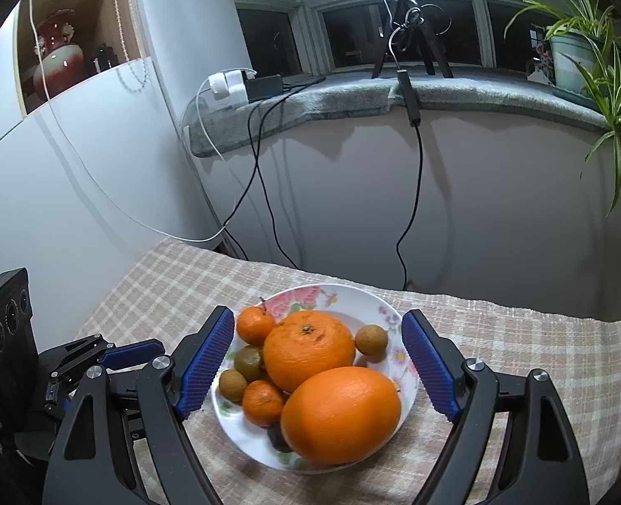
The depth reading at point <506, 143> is 21.9 centimetres.
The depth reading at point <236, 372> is 19.0 centimetres.
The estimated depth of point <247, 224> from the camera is 57.7 centimetres.
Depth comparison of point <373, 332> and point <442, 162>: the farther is point <442, 162>.
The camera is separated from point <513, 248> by 30.0 centimetres.
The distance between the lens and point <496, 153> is 23.6 centimetres.
